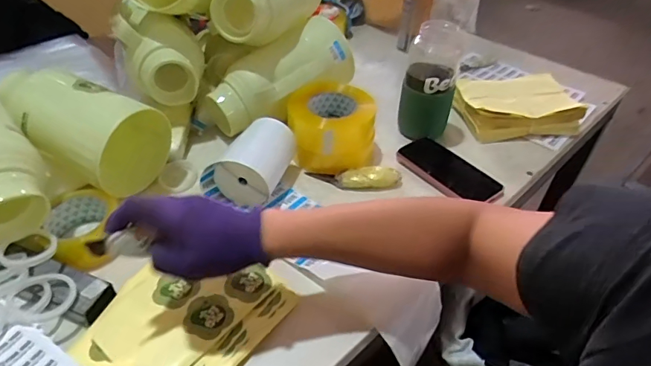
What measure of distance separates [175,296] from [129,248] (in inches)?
4.75

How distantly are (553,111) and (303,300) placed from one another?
53.8 cm

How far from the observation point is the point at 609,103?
87.6 cm

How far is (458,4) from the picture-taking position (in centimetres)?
117.9

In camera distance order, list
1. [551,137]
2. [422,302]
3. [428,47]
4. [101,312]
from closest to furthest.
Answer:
[101,312] < [422,302] < [428,47] < [551,137]

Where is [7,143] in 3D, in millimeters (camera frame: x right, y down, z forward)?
(-378, -46, 515)

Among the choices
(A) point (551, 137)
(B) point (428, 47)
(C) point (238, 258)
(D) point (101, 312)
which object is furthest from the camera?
(A) point (551, 137)

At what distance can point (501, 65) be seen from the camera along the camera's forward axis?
95.8 centimetres

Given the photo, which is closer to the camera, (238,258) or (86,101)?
(238,258)

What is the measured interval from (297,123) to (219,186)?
149mm

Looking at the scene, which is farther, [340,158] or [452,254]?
[340,158]

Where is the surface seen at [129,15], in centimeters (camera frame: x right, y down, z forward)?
(-33.4, -28.5, 74.5)

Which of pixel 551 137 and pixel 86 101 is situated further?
pixel 551 137

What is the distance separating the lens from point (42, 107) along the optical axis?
0.592 m

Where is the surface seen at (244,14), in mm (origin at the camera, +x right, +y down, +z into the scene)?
(-121, -251, 658)

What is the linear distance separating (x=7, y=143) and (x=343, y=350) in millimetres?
459

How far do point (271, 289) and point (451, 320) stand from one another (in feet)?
1.041

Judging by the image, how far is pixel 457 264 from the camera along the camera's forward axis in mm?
457

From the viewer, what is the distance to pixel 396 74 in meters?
0.948

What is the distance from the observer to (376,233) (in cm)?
44.4

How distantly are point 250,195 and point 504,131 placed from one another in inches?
17.57

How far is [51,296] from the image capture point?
49.1 centimetres

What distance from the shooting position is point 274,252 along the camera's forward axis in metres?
0.432
